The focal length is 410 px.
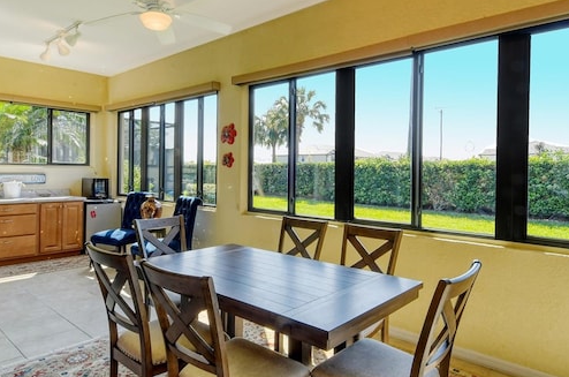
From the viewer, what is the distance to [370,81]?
3.55 m

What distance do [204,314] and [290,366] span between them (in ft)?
6.55

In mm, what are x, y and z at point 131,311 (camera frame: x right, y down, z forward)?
(-699, 563, 1831)

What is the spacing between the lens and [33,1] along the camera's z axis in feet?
12.2

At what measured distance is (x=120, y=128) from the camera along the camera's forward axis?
21.4ft

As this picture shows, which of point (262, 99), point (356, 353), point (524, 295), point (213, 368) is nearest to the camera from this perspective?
point (213, 368)

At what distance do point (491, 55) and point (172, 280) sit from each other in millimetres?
2664

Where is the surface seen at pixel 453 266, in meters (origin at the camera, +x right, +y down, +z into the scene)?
(1.21, 0.56, 2.96)

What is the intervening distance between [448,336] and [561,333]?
1.35m

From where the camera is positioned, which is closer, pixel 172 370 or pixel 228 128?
pixel 172 370

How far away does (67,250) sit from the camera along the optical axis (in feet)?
19.0

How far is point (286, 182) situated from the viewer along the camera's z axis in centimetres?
420

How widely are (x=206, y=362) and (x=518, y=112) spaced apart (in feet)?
8.23

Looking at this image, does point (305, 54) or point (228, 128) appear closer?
point (305, 54)

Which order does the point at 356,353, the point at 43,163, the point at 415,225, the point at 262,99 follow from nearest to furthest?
the point at 356,353, the point at 415,225, the point at 262,99, the point at 43,163

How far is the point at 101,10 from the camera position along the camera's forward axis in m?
3.96

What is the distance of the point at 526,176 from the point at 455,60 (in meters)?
1.00

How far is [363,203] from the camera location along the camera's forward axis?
3577 mm

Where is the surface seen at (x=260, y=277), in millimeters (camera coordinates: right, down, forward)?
(-130, 482, 2199)

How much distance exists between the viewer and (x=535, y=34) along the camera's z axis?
8.86ft

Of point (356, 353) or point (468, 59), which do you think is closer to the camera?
point (356, 353)

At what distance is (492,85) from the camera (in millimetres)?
2911

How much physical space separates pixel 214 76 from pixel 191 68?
510mm
